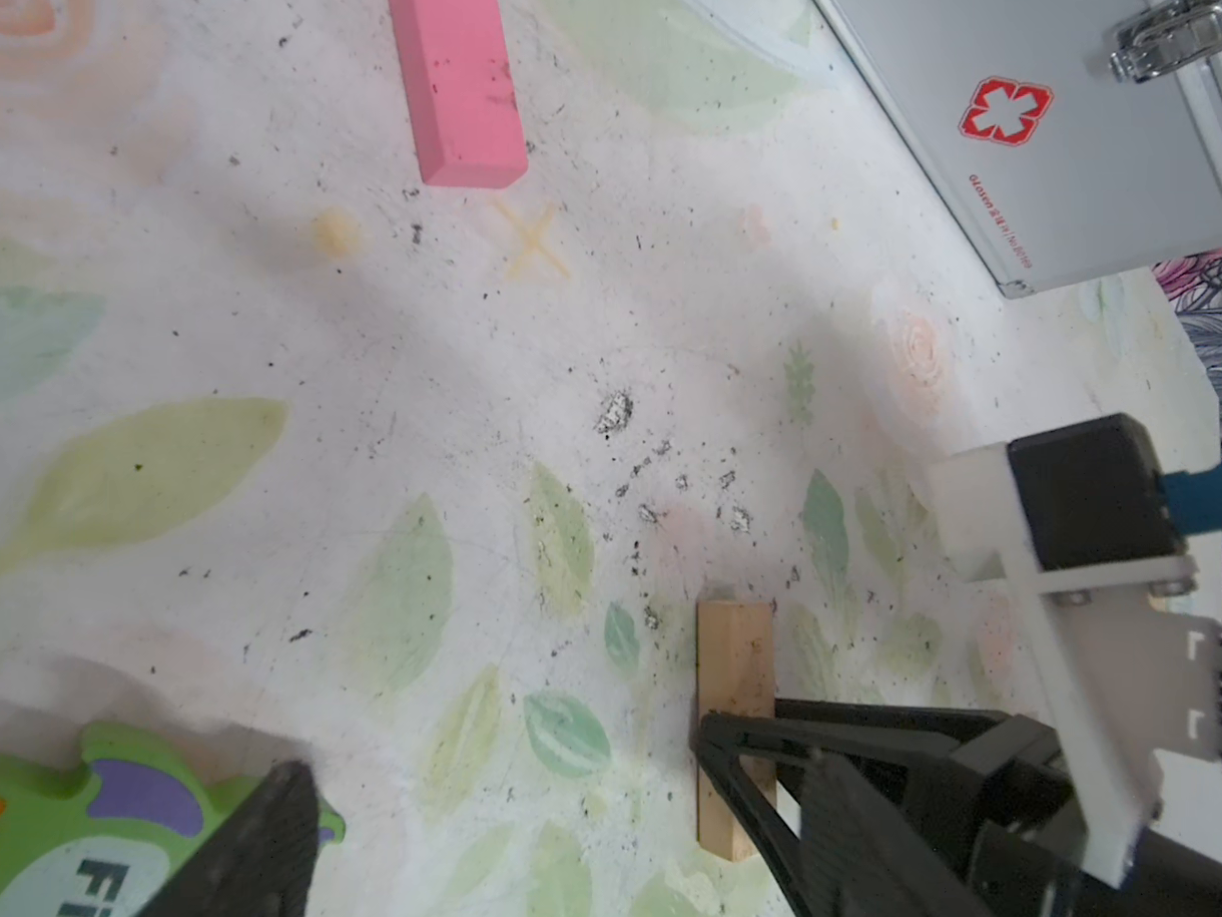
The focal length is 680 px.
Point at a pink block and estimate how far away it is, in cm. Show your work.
Location: (471, 145)
Opposite edges: (401, 73), (507, 53)
Size in the image = √((507 − 401)² + (73 − 53)²) = 108 px
True size ≈ 3.2 cm
Depth = focal length × true size ÷ size in the image = 680 × 3.2 ÷ 108 = 20.1 cm
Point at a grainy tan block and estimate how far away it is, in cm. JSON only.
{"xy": [731, 625], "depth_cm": 22.7}
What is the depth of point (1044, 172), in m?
0.353
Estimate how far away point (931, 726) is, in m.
0.203
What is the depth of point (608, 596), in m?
0.217
